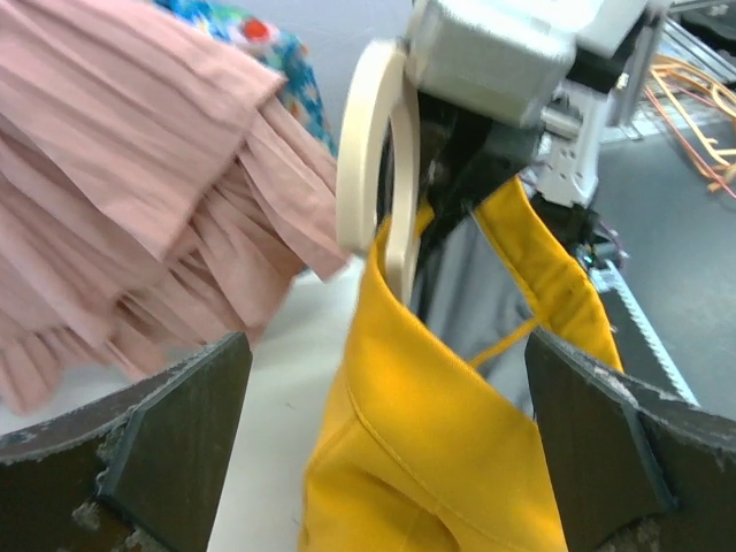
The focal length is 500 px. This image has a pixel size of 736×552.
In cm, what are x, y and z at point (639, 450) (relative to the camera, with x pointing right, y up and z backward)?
(4.4, -2.8, -7.8)

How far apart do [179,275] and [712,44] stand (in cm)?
124.4

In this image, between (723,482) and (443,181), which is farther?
(443,181)

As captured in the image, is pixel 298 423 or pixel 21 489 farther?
pixel 298 423

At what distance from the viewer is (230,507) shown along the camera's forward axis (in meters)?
0.556

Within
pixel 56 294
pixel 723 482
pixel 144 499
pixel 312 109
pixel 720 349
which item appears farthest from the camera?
pixel 720 349

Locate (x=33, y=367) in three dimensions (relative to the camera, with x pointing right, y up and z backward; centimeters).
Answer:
(-35.0, -9.6, -53.6)

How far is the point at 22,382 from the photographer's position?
20.95 inches

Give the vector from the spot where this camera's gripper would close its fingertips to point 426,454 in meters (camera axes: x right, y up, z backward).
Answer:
(0.012, -0.036, -0.003)

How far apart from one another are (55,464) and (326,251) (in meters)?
0.306

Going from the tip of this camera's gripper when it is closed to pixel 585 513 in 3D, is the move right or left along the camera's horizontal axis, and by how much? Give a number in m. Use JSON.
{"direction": "right", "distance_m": 0.040}

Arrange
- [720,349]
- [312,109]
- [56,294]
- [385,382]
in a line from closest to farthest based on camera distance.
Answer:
[385,382] < [56,294] < [312,109] < [720,349]

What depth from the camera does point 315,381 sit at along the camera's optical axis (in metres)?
0.646

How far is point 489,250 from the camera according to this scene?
346 mm

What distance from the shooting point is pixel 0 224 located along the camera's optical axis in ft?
1.248

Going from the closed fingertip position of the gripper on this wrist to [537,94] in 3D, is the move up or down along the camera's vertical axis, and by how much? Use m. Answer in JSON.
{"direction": "up", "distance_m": 0.069}

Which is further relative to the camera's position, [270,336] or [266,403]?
[270,336]

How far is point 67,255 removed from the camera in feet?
1.409

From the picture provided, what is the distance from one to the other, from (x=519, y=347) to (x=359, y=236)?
236 mm

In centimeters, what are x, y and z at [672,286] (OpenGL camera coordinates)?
(42.3, -1.5, -66.5)

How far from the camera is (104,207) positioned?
355 millimetres

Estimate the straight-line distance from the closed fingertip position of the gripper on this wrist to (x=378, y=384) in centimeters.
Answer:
1.6

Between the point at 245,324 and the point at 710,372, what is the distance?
546 mm

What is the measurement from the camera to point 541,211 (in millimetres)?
611

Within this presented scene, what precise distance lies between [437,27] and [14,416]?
2.464 feet

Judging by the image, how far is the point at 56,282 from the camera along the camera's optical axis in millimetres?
417

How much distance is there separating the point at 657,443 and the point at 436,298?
261 millimetres
